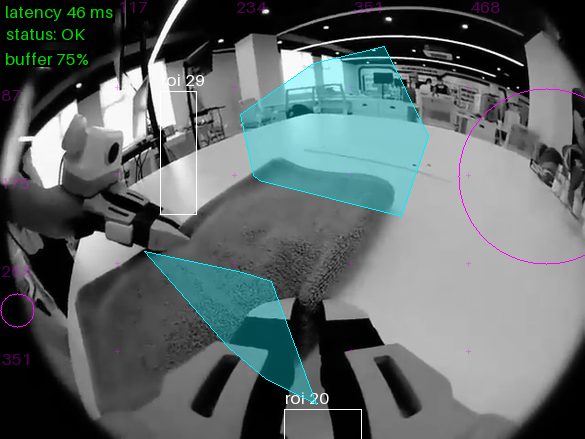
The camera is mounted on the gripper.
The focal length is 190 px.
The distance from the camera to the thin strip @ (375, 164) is 12.4 in.
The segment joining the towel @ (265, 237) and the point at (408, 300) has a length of 5.0 in.
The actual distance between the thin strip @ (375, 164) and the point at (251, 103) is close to 136.0 in.
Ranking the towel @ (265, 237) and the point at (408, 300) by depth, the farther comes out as the towel @ (265, 237).
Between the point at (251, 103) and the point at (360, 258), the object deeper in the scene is the point at (251, 103).
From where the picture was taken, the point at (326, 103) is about 101.3 in away.
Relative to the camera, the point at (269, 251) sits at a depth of 5.9 in.
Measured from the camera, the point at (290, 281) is 4.9 in away.
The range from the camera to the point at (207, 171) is 15.3 in.
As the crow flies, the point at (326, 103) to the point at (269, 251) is 117.0 in.
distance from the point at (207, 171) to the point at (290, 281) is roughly 14.2 in
